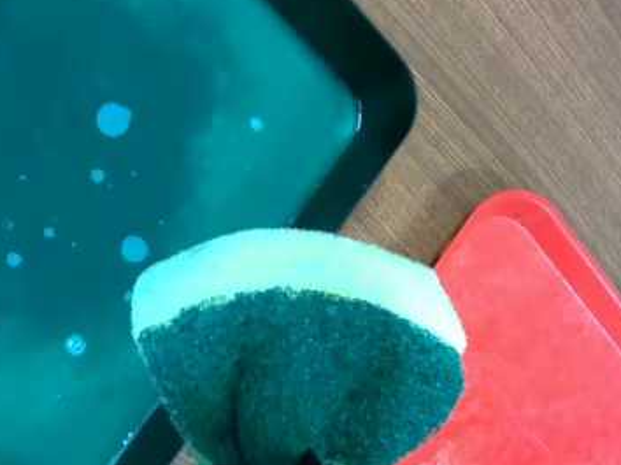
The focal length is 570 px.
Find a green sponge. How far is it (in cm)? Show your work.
Position in the image: (297, 330)
Endpoints: (167, 408), (445, 294)
Span in the image = sqrt((445 - 167)^2 + (408 - 294)^2) = 300 px
Actual span: about 4.3 cm
Depth = focal length * actual span / span in the image = 570 * 4.3 / 300 = 8.2 cm
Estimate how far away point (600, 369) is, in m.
0.38
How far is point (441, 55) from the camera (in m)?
0.32
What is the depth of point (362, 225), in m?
0.30
